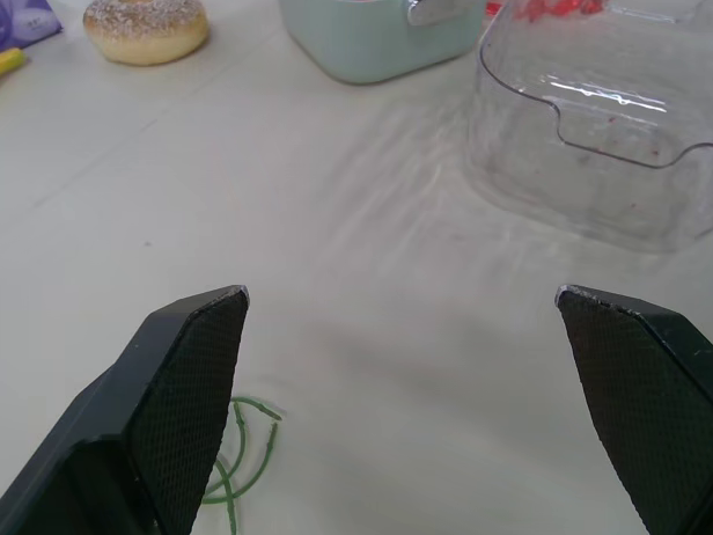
Estimate how far from the lens the spot at (175, 389) is.
6.6 cm
Find the distance between the spot at (418, 525) and the camera.
15.9 cm
Compute the depth of the spot at (212, 314) in camera coordinates.
8.1 cm
